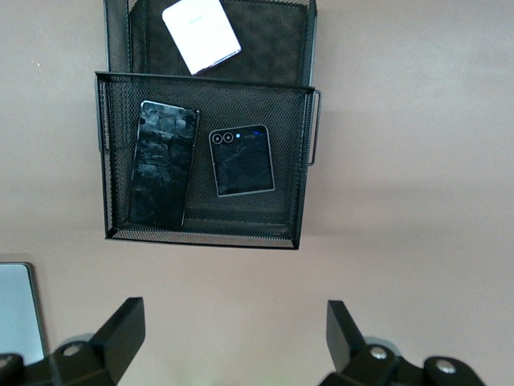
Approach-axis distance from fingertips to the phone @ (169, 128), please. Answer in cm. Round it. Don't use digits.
Twenty-three centimetres.
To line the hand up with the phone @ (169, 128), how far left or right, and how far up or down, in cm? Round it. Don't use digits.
Left: ten centimetres and up: eleven centimetres.
